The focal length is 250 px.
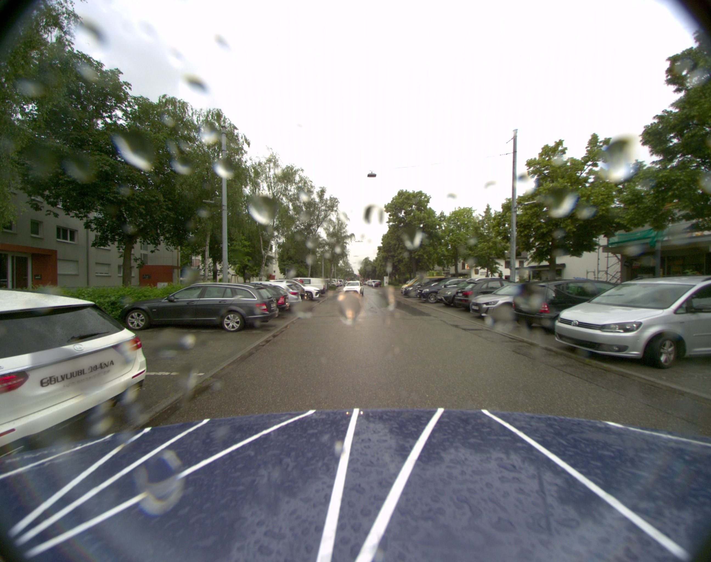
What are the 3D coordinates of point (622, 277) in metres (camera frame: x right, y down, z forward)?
(20.28, -0.51, 19.08)

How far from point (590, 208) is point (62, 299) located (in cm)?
2326

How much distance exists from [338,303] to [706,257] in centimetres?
2252

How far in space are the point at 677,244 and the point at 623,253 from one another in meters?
3.55

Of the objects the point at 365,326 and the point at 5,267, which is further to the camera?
the point at 5,267

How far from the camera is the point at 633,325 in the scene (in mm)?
4545

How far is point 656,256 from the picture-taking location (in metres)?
17.1

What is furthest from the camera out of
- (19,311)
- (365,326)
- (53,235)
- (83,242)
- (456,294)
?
(83,242)

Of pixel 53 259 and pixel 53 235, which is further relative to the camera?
pixel 53 235

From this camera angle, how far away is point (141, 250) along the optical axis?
30.9 metres

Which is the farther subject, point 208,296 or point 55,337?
point 208,296

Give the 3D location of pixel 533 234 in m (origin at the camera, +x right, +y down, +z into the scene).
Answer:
(12.88, -3.61, 18.19)

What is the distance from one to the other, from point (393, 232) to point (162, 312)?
28.0 m

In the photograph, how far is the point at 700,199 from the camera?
10.3m

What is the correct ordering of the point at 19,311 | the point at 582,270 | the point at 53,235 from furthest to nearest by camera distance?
the point at 582,270
the point at 53,235
the point at 19,311

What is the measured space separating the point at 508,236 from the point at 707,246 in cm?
977

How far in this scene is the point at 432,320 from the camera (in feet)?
34.4

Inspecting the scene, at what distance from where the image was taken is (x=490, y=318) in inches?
378

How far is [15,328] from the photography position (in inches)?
82.0

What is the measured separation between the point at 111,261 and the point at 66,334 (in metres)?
32.1

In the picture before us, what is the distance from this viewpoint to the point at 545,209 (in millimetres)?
18143

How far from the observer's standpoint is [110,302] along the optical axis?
7.48m

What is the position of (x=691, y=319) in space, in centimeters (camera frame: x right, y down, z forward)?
(595, 62, 444)
